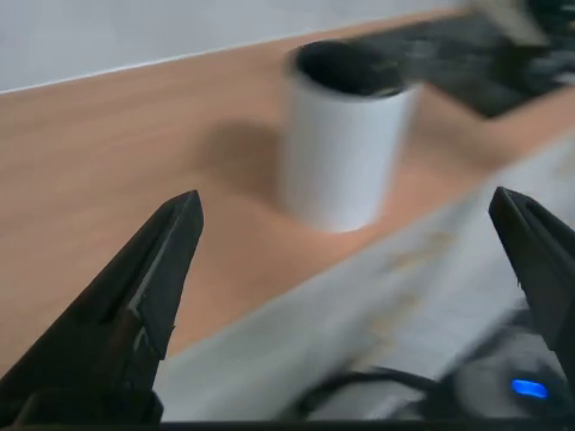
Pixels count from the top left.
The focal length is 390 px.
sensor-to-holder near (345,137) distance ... 409mm
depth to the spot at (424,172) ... 622mm
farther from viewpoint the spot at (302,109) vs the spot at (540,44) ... the spot at (540,44)
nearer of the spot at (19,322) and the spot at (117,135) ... the spot at (19,322)
